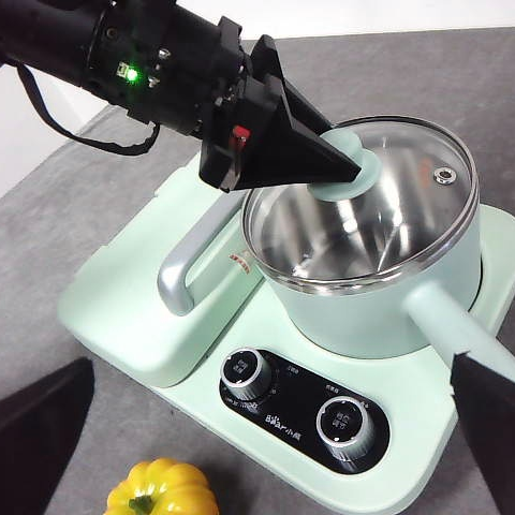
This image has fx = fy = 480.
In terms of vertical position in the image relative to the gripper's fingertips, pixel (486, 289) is further up.
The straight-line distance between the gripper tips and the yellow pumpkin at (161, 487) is 26.1 cm.
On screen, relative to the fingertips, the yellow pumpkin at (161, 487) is lower.
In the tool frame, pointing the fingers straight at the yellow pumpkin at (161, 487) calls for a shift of 7.7 cm to the left and 19.9 cm down.
